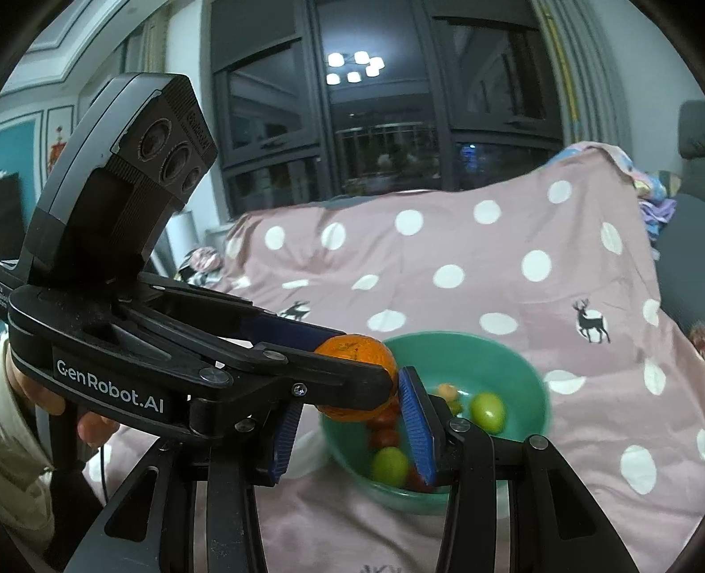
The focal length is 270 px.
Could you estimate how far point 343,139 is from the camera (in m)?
1.233

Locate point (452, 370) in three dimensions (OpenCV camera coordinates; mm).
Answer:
(120, 99, 302)

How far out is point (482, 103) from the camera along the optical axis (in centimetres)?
97.5

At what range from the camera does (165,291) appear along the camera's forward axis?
10.7cm

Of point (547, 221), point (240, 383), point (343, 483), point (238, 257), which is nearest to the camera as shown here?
point (240, 383)

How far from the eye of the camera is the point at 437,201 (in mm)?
661

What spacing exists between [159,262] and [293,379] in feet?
5.417

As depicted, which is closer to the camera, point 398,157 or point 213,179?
point 398,157

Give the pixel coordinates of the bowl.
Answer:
(531, 385)

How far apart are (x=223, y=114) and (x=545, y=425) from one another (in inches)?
71.34

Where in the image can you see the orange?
[353, 354]

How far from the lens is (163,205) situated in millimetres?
100

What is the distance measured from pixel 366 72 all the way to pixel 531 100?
2.703 feet

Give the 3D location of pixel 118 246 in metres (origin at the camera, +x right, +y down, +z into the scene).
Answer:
(-0.090, -0.017, 0.077)

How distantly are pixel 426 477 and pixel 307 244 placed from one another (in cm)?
72.2

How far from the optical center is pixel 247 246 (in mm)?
807

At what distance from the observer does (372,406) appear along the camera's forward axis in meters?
0.097

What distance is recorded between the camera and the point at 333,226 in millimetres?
728

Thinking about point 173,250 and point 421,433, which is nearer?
point 421,433
